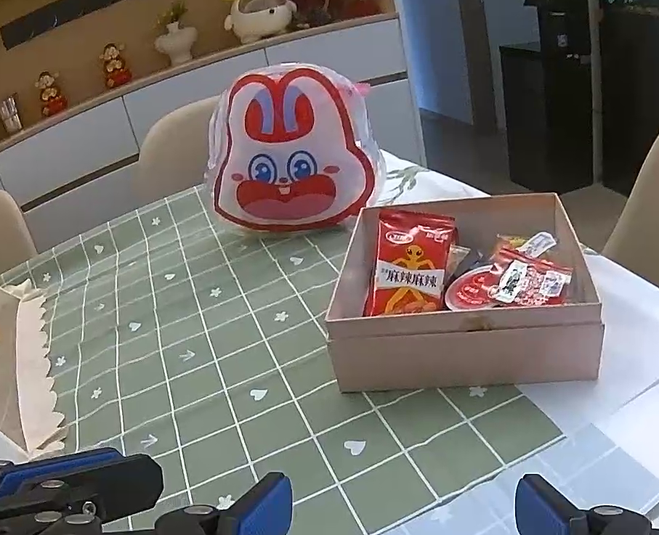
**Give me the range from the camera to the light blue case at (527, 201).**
I can't tell, because I don't see any light blue case.

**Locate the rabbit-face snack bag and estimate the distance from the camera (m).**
(293, 163), 0.65m

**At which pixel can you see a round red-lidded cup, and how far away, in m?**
(471, 288), 0.43m

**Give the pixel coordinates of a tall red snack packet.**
(411, 276)

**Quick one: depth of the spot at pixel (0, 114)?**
1.50m

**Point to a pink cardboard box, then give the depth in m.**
(468, 348), 0.38m

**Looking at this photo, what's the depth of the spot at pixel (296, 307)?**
0.55m

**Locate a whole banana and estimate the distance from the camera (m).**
I don't see a whole banana.

